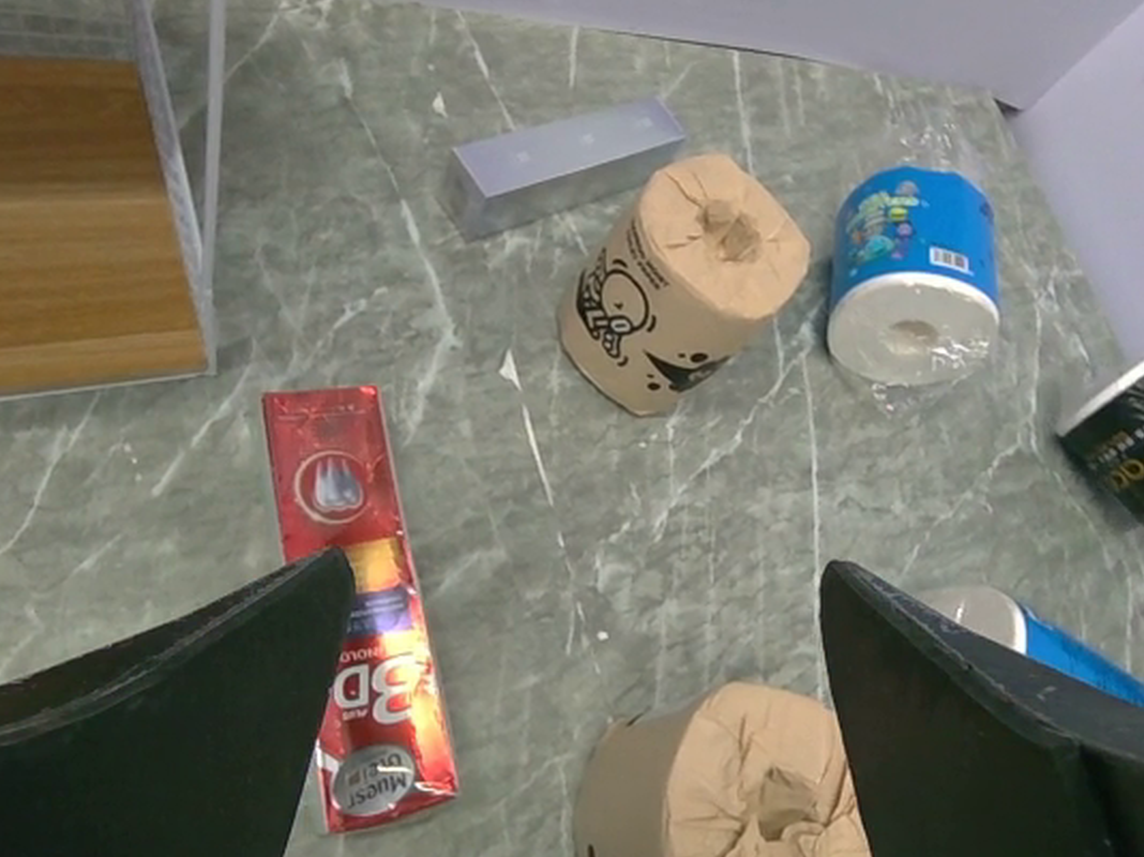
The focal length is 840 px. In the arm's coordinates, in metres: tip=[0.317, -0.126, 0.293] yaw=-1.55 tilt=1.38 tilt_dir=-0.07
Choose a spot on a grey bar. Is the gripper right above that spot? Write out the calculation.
Grey bar: at (566, 161)
Going straight down, the gripper lands at: (366, 762)
Gap right in the image: about 0.067 m
Gap up in the image: about 0.354 m
Image right, in the arm's axes = (cos(yaw), sin(yaw)) = (cos(-1.55), sin(-1.55)) = (0.021, -1.000)
Image up, in the arm's axes = (-sin(yaw), cos(yaw)) = (1.000, 0.021)
Move = gap right * image right + gap up * image up = 0.067 * (0.021, -1.000) + 0.354 * (1.000, 0.021) = (0.355, -0.060) m
New position = tip + move = (0.317, -0.126) + (0.355, -0.060) = (0.672, -0.186) m
Length of the move = sqrt(0.355^2 + (-0.060)^2) = 0.360 m
Lined up (within 0.02 m)? 0.360 >= 0.02, so no
